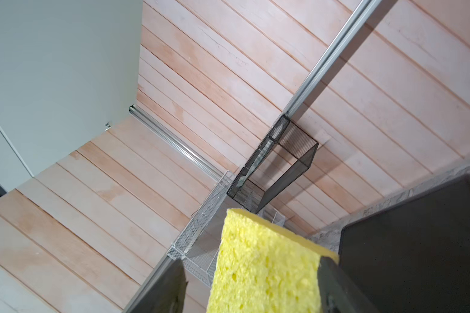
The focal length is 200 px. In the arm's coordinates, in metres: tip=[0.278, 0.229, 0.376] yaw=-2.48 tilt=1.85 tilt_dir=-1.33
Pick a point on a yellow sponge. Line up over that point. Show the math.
Yellow sponge: at (264, 274)
Going straight down, the gripper lands at: (301, 306)
Error right in the picture ≈ -0.007 m
Error up in the picture ≈ 0.021 m
Picture right, in the arm's axes = (cos(yaw), sin(yaw)) = (cos(-2.48), sin(-2.48)) = (-0.789, -0.614)
Picture up, in the arm's axes = (-sin(yaw), cos(yaw)) = (0.614, -0.789)
Move = error right × picture right + error up × picture up = -0.007 × (-0.789, -0.614) + 0.021 × (0.614, -0.789) = (0.018, -0.012) m
Goal = tip + move = (0.278, 0.229) + (0.018, -0.012) = (0.296, 0.217) m
Distance to move = √(0.018² + (-0.012)²) = 0.022 m
Lined up already (within 0.02 m)? 0.022 ≥ 0.02, so no
